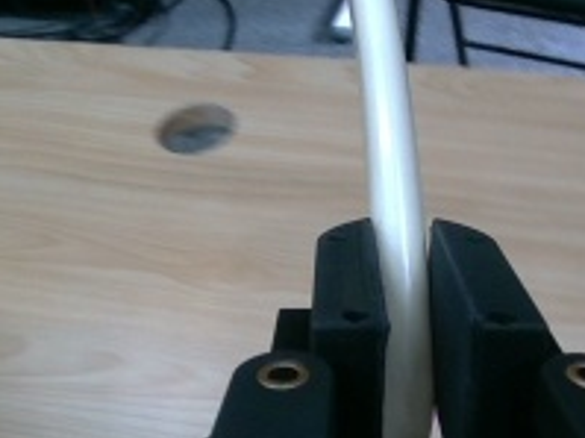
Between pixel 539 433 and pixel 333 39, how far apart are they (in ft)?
5.246

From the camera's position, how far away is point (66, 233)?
0.358 meters

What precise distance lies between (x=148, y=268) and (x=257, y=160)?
0.308 ft

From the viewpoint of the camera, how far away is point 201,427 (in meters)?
0.267

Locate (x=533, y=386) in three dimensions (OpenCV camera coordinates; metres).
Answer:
(0.028, 0.020, 0.072)

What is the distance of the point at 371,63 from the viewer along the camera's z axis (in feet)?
0.383

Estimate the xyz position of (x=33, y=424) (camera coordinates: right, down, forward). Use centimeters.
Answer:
(-11.0, 8.9, 27.8)

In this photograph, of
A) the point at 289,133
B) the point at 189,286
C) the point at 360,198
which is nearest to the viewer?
the point at 189,286

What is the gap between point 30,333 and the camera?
0.313 meters

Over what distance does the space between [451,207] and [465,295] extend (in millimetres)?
266

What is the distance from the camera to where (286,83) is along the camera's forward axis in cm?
43.0

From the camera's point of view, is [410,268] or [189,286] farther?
[189,286]

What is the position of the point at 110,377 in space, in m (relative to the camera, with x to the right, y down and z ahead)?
(-0.081, 0.072, 0.290)

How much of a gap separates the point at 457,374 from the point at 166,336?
24.0 centimetres

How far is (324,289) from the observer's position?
82 millimetres

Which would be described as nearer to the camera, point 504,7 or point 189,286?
point 189,286

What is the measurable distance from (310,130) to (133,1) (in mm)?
1471

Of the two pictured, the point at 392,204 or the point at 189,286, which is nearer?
the point at 392,204

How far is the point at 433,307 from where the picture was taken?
0.090m

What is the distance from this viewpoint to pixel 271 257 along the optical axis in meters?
0.327

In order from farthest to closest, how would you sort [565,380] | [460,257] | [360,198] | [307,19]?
[307,19] → [360,198] → [460,257] → [565,380]

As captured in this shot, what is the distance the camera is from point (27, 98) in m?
0.455

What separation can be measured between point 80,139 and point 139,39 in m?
1.378
